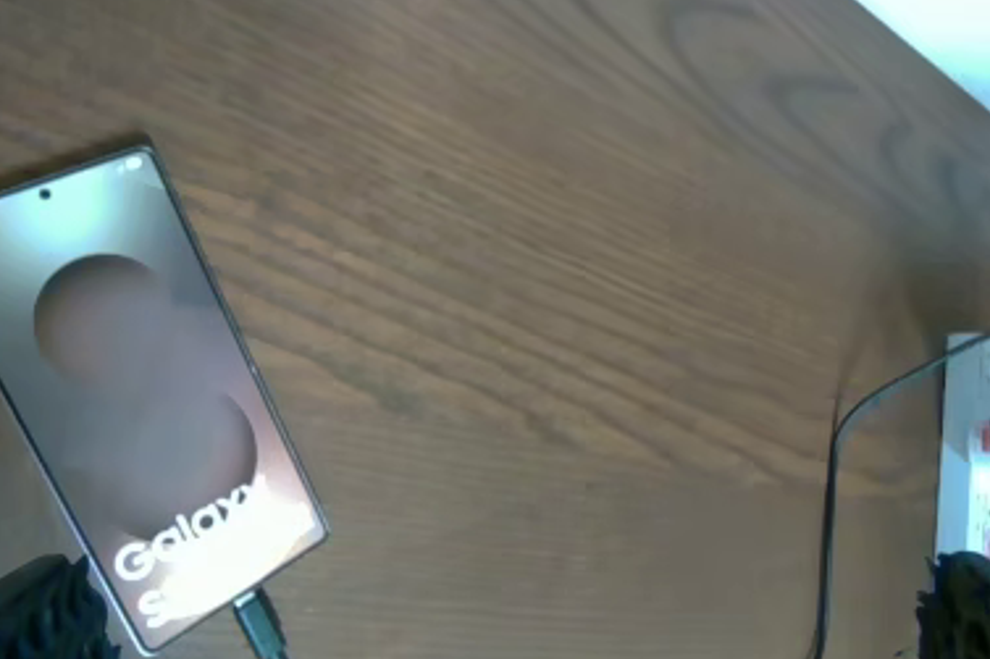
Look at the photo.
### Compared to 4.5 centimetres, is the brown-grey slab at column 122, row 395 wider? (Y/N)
Y

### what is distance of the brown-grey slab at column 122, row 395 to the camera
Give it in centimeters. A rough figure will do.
29

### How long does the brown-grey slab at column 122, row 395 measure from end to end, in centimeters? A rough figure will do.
17

